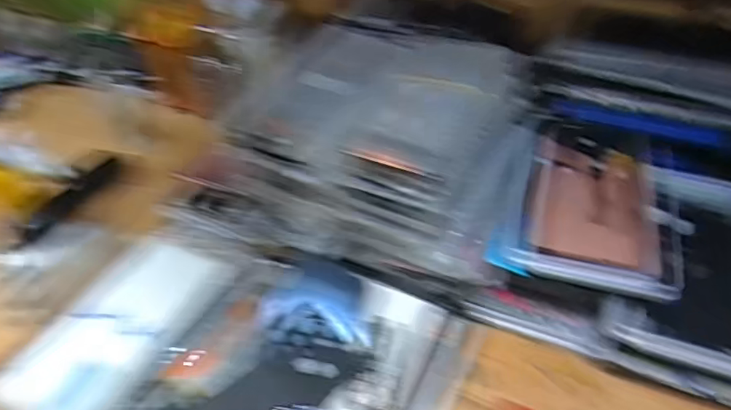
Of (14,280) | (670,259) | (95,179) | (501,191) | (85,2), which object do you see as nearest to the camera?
(85,2)

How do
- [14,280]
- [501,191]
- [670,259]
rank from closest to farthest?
[670,259]
[501,191]
[14,280]

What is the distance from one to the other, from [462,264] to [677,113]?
0.22 m

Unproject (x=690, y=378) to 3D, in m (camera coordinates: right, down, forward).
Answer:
(0.224, 0.119, 0.364)

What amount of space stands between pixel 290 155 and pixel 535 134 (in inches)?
8.73

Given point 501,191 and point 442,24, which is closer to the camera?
point 501,191

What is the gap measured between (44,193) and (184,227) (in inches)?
6.17

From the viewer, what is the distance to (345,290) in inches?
16.47

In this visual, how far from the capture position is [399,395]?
1.182 ft

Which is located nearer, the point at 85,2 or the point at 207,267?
the point at 85,2

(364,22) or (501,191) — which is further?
(364,22)

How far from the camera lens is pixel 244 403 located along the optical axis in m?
0.34

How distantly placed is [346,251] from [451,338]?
0.337 feet

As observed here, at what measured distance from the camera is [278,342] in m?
0.37

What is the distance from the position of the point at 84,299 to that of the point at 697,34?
536mm

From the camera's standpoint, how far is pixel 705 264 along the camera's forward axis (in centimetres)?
40.4

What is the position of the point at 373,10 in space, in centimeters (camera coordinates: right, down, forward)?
(0.8, -19.2, 52.3)

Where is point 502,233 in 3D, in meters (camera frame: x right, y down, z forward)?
(0.101, 0.021, 0.390)

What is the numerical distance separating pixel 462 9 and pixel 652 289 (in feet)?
0.97

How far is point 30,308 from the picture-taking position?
45.8 cm

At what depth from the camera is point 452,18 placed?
50.0 cm

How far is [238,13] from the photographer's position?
56.6 cm

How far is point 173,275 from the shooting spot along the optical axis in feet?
1.43
